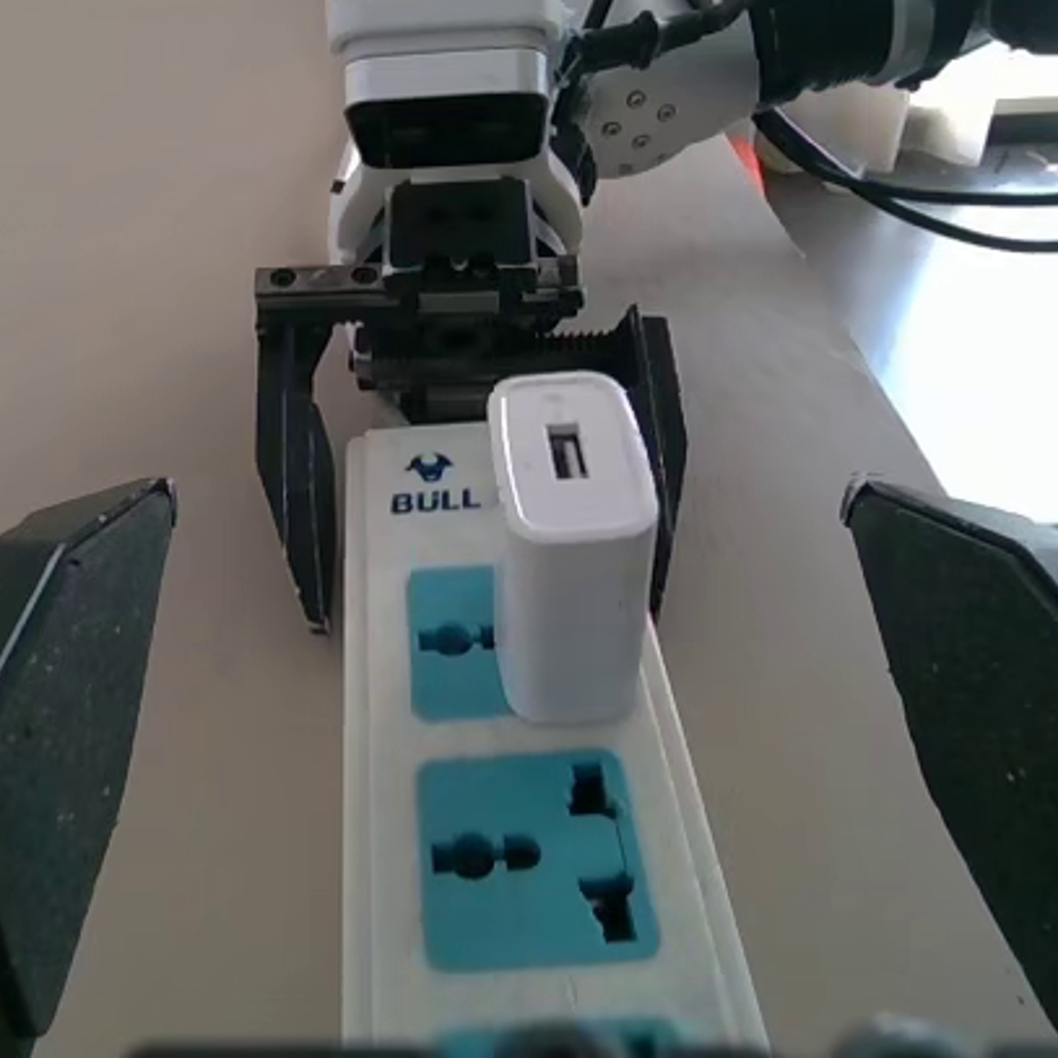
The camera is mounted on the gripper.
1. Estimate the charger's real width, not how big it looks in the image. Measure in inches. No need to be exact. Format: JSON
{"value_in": 1}
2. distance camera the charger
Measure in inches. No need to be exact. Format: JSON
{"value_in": 7}
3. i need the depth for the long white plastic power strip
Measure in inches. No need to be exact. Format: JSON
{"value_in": 9}
